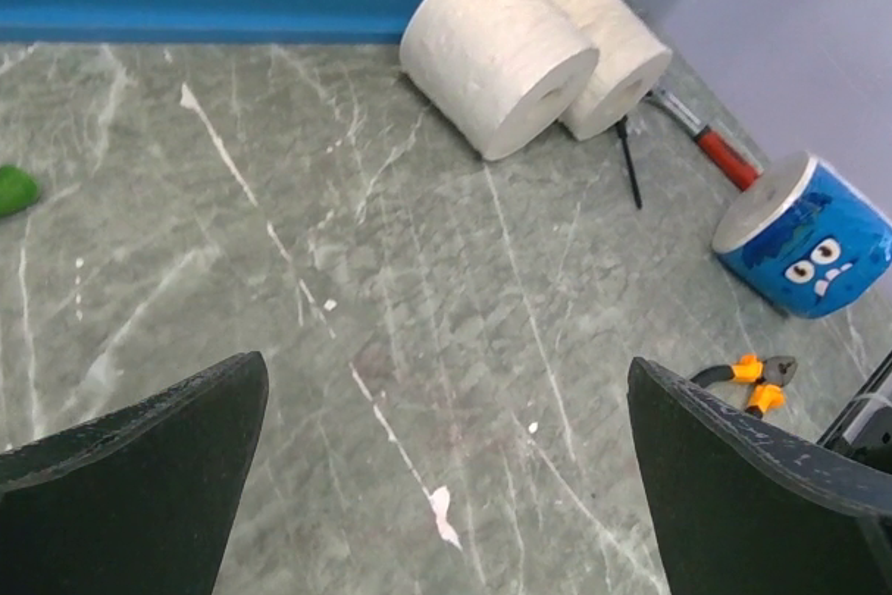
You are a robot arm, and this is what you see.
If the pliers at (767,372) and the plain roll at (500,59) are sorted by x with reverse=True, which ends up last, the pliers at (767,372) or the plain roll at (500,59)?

The plain roll.

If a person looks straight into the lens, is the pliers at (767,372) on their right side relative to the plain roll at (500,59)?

No.

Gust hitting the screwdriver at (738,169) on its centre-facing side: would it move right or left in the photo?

Right.

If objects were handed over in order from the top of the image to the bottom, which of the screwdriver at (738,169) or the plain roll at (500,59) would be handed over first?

The plain roll.

